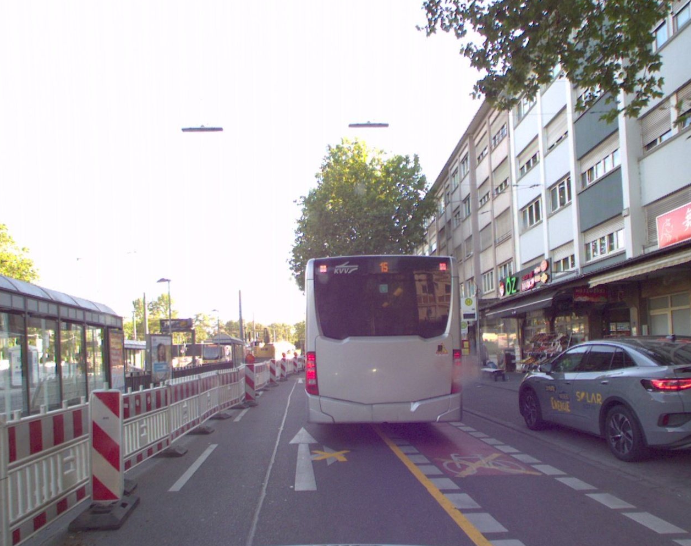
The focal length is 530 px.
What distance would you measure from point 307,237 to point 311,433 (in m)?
37.1

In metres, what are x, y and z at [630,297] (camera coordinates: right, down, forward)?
(9.43, 0.87, 17.97)

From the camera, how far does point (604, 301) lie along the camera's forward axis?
18464 millimetres

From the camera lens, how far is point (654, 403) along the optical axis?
6308 mm

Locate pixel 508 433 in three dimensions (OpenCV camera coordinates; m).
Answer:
(2.87, 2.82, 9.25)

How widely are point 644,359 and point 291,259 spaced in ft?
118

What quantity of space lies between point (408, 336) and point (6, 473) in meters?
5.81

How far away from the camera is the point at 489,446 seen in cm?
800

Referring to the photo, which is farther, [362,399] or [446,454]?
[362,399]

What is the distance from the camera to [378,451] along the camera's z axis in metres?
7.84

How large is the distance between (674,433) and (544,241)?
20.2 metres

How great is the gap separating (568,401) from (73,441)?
273 inches

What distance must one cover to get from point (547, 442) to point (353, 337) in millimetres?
3559

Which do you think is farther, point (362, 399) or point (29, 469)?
point (362, 399)

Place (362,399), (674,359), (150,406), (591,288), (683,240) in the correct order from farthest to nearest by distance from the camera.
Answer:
(591,288), (683,240), (362,399), (150,406), (674,359)

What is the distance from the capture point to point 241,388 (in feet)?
48.0

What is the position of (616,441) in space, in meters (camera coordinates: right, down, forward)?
(3.58, 2.21, 6.92)

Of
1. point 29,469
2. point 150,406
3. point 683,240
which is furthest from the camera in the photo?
point 683,240

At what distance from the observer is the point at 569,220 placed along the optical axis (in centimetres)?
2299

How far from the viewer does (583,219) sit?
2107cm

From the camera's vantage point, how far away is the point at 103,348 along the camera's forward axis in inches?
520

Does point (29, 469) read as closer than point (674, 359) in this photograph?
Yes

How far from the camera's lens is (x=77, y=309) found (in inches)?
456
